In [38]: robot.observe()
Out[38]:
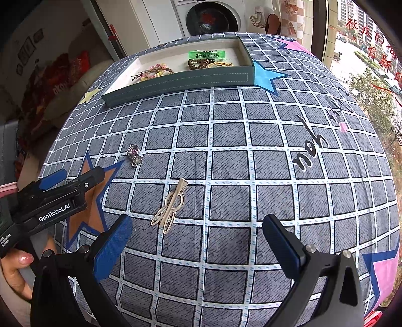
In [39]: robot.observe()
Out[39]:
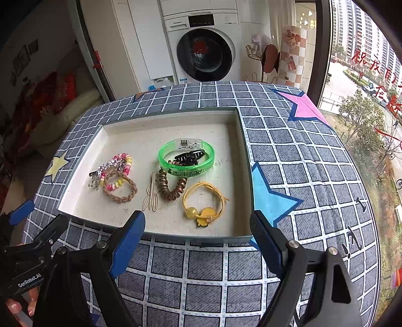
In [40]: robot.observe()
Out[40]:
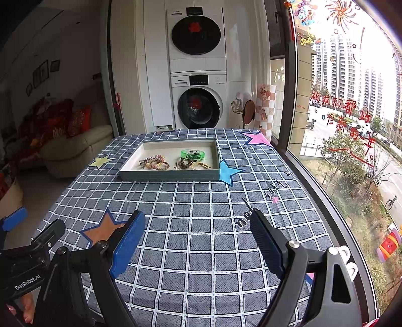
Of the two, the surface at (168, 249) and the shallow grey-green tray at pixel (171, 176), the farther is the shallow grey-green tray at pixel (171, 176).
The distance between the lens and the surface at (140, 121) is 1.368 meters.
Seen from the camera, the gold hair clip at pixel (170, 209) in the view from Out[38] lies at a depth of 0.143 meters.
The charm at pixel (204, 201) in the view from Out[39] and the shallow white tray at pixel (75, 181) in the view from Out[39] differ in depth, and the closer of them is the charm.
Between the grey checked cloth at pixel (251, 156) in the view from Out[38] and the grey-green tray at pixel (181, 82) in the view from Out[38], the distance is 0.163 meters.
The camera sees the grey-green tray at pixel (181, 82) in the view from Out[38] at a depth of 0.216 meters.
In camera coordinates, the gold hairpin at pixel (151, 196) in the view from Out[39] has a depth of 0.198 meters.
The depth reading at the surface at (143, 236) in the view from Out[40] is 0.273 meters.
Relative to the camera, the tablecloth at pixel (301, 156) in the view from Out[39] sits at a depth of 0.205 meters.
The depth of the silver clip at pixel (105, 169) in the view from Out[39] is 0.231 meters.
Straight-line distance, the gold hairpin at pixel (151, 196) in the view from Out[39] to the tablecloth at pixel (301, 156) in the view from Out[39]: 0.236 meters.
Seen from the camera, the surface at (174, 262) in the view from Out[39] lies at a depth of 0.149 meters.
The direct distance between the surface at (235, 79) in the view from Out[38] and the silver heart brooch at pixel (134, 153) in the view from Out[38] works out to 0.181 meters.
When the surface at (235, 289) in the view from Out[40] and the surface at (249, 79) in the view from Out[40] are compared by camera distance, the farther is the surface at (249, 79) in the view from Out[40].
